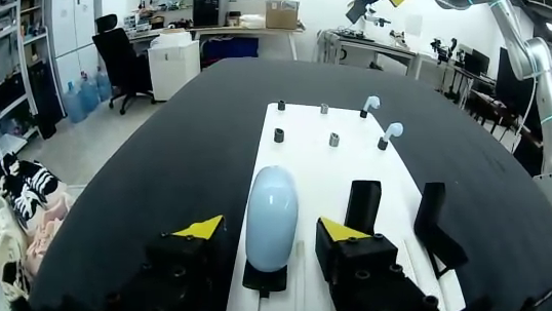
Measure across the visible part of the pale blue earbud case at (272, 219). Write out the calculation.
Real span ≈ 2.2 cm
Opposite edges: (246, 219), (298, 219)
Span in pixels = 298 − 246 = 52 px
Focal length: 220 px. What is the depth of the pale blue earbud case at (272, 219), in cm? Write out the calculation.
Distance from the camera = focal length × real span ÷ span in pixels = 220 × 2.2 ÷ 52 = 9.3 cm
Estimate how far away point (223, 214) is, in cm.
15.9
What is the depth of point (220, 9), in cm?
222.2
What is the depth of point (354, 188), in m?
0.128
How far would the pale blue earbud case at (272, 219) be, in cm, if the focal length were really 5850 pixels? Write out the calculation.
Distance from the camera = focal length × real span ÷ span in pixels = 5850 × 2.2 ÷ 52 = 247.5 cm
